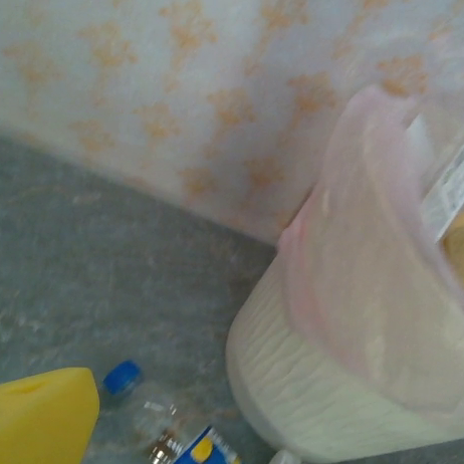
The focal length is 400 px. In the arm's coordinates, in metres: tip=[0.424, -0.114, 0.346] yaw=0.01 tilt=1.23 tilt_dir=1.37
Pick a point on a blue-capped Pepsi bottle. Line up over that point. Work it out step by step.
Blue-capped Pepsi bottle: at (182, 446)
Going straight down, the gripper lands: below the picture
Offset right in the picture: about 0.053 m
Offset up in the picture: about 0.054 m
Picture right, in the arm's axes = (cos(yaw), sin(yaw)) = (cos(0.01), sin(0.01)) = (1.000, 0.010)
Picture up, in the arm's axes = (-sin(yaw), cos(yaw)) = (-0.010, 1.000)
Move = offset right * picture right + offset up * picture up = 0.053 * (1.000, 0.010) + 0.054 * (-0.010, 1.000) = (0.052, 0.055) m
Target = tip + move = (0.424, -0.114) + (0.052, 0.055) = (0.476, -0.059) m
Length of the move = sqrt(0.052^2 + 0.055^2) = 0.076 m
Lined up before the move (within 0.02 m)? 0.076 >= 0.02, so no
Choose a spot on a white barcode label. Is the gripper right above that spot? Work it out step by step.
White barcode label: at (451, 190)
Going straight down, the gripper lands: below the picture
Offset right in the picture: about 0.176 m
Offset up in the picture: about 0.211 m
Picture right, in the arm's axes = (cos(yaw), sin(yaw)) = (cos(0.01), sin(0.01)) = (1.000, 0.010)
Picture up, in the arm's axes = (-sin(yaw), cos(yaw)) = (-0.010, 1.000)
Move = offset right * picture right + offset up * picture up = 0.176 * (1.000, 0.010) + 0.211 * (-0.010, 1.000) = (0.174, 0.213) m
Target = tip + move = (0.424, -0.114) + (0.174, 0.213) = (0.598, 0.099) m
Length of the move = sqrt(0.174^2 + 0.213^2) = 0.275 m
Lined up (within 0.02 m)? 0.275 >= 0.02, so no
